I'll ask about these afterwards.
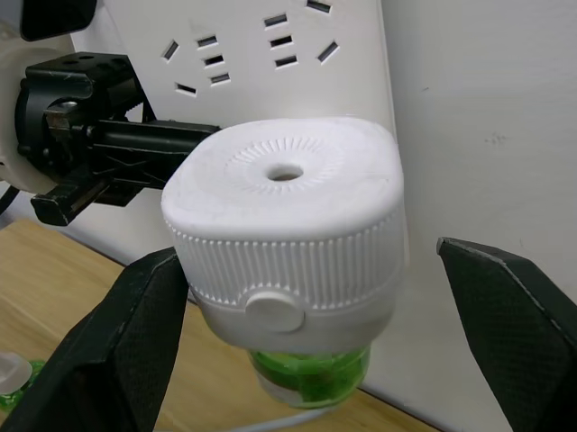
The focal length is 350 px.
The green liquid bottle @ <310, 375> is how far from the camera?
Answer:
4.0 in
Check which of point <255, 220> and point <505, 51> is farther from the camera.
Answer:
point <505, 51>
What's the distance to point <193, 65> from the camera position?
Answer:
4.9 in
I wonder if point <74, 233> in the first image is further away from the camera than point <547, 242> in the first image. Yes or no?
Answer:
yes
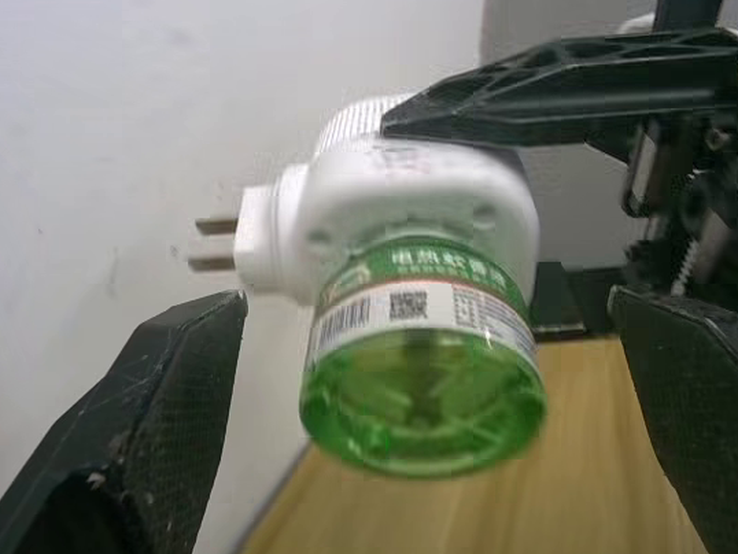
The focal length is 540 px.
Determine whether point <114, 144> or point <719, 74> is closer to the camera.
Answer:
point <719, 74>
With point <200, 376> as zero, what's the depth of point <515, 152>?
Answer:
1.2 in
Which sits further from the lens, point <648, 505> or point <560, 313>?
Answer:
point <648, 505>
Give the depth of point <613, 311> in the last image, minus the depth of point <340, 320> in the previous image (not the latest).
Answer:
0.8 in
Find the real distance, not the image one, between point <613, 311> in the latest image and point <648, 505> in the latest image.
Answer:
10.2 in
